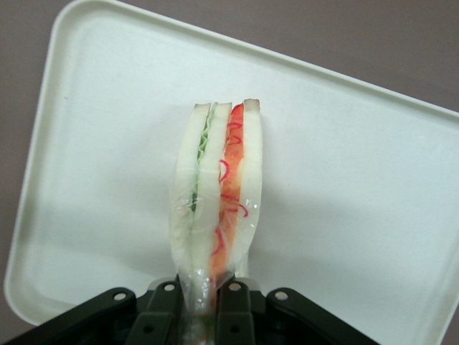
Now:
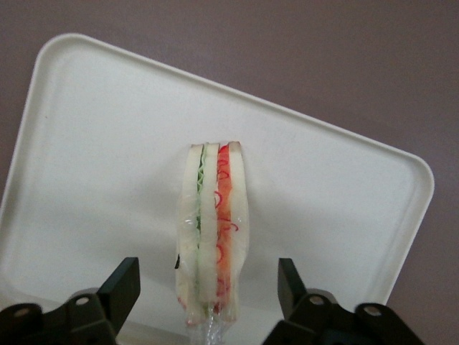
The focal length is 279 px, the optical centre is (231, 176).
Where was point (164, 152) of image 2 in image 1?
hidden
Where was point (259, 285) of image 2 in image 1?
[311, 282]
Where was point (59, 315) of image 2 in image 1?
on the gripper
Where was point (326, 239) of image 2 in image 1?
[388, 228]
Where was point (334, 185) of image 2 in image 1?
[397, 164]
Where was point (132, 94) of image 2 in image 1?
[163, 67]
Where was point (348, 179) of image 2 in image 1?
[413, 157]
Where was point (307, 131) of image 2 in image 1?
[365, 102]
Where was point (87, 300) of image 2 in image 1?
on the gripper
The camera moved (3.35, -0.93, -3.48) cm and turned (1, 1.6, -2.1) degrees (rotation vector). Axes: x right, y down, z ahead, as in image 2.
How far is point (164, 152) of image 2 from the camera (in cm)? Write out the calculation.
Same point in image 1: hidden, so can't triangulate
Estimated depth ≈ 25.9 cm
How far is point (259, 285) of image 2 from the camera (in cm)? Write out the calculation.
Same point in image 1: (311, 282)
Lens distortion: small
Without the rotation = (311, 282) rotated by (-1, -1.6, 2.1) degrees = (299, 290)
Parallax in x = 299 - 259 = 40 px
Pixels from centre = 299 - 231 = 68 px
Depth = (focal length * move right - pixels from centre * move ahead) / parallax = (279 * 3.35 - 68 * (-3.48)) / 40 = (934.65 - (-236.64)) / 40 = 1171.29 / 40 = 29.3 cm
